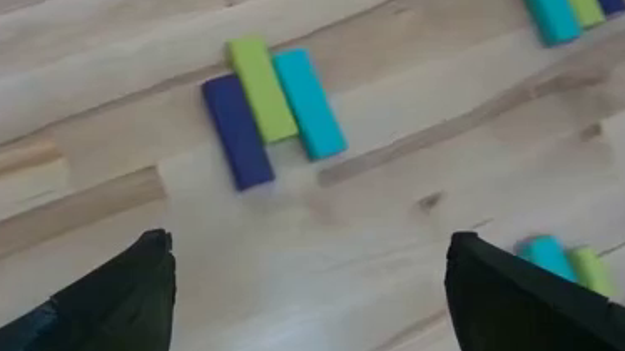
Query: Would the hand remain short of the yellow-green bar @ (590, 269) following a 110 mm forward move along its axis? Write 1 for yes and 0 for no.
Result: 1
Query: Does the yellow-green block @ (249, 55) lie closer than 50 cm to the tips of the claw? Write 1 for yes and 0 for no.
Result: 1
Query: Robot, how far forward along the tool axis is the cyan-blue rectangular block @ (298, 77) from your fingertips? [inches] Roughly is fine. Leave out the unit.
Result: 10
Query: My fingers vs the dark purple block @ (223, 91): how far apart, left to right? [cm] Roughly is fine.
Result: left: 4
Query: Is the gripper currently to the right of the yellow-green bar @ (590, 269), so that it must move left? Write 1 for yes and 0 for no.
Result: 0
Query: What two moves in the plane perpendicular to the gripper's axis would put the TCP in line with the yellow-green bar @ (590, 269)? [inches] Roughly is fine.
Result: right: 8 / down: 5
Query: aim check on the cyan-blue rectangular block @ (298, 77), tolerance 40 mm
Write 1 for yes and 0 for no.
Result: 1
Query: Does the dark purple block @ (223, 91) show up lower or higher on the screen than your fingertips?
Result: higher
